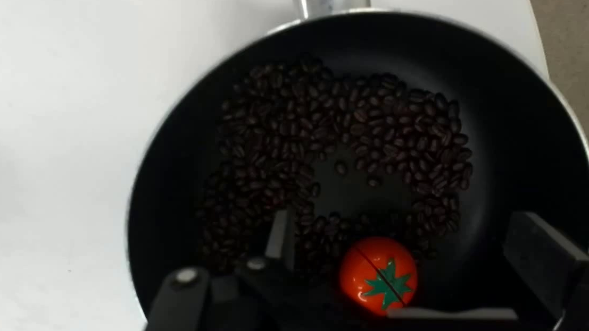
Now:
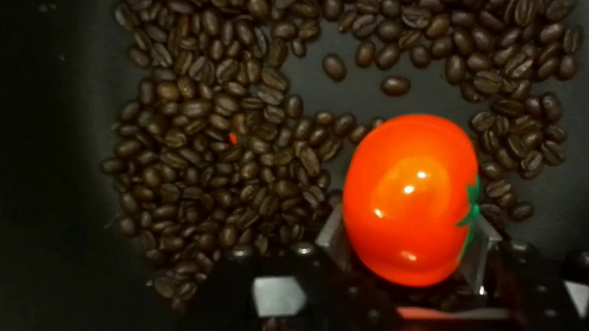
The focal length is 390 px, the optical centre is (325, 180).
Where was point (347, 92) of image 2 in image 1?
[347, 183]
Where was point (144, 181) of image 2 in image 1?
[218, 224]
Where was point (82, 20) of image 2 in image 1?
[197, 132]
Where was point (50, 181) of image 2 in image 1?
[172, 228]
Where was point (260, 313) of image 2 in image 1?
on the gripper
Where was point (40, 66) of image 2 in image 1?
[176, 163]
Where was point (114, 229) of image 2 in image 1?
[197, 253]
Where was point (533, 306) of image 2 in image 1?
on the gripper
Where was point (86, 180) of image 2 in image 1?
[185, 224]
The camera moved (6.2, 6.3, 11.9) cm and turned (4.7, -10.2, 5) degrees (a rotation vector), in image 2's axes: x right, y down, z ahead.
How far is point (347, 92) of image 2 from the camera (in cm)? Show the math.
Same point in image 1: (347, 183)
Lens distortion: small
With the camera's turn undone = (347, 183) rotated by (-4.7, 10.2, -5) degrees = (420, 211)
Shift in y = 211 - 92 = 119 px
Pixels from centre = 211 - 180 = 31 px
Depth = (focal length × move down - pixels from centre × move ahead) / shift = (390 × 6.3 - 31 × 11.9) / 119 = (2457 - 368.9) / 119 = 2088.1 / 119 = 17.5 cm
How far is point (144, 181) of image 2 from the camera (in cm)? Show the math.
Same point in image 1: (218, 224)
Lens distortion: small
With the camera's turn undone = (218, 224) rotated by (-4.7, 10.2, -5) degrees = (294, 261)
Shift in x = 294 - 144 = 150 px
Pixels from centre = 294 - 325 = -31 px
Depth = (focal length × move right - pixels from centre × move ahead) / shift = (390 × 6.2 - (-31) × 11.9) / 150 = (2418 - (-368.9)) / 150 = 2786.9 / 150 = 18.6 cm
